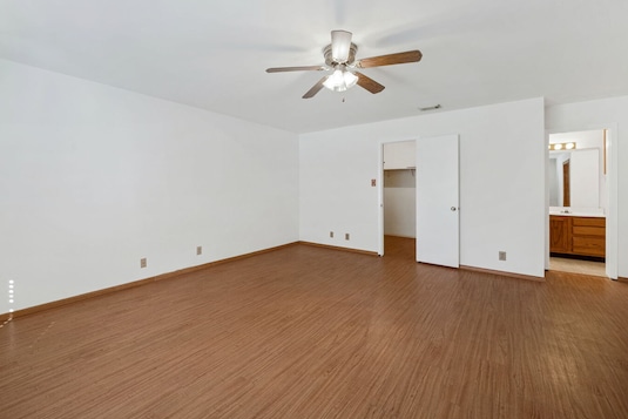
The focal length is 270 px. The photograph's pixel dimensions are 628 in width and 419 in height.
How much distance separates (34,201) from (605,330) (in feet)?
18.4

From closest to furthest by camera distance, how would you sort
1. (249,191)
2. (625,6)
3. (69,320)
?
(625,6) < (69,320) < (249,191)

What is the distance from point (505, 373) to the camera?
2046 millimetres

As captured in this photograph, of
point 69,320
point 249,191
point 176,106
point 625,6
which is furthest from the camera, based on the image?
point 249,191

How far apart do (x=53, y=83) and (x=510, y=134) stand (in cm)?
576

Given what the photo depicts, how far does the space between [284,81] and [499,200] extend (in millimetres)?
3483

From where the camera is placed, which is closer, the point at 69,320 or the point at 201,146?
the point at 69,320

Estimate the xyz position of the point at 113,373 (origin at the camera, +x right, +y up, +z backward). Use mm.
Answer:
(-1424, -1146, -1830)

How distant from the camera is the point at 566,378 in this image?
2033 mm

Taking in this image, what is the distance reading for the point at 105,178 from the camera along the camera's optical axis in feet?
9.90

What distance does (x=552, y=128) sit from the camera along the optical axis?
4263 mm

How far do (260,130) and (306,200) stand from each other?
1859 millimetres

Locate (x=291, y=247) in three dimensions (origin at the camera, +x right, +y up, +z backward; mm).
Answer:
(-540, -786, -5851)

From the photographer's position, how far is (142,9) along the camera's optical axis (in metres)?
1.67

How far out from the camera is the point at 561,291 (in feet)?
11.9

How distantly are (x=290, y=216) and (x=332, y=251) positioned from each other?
1.20 metres

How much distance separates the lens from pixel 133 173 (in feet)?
10.7

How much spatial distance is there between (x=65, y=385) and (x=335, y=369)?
1.81 metres

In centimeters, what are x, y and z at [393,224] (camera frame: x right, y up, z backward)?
(205, -36, -741)

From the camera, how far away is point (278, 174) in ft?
18.2

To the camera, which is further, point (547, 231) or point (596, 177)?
point (596, 177)

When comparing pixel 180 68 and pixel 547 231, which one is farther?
pixel 547 231

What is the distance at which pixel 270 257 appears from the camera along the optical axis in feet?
16.4
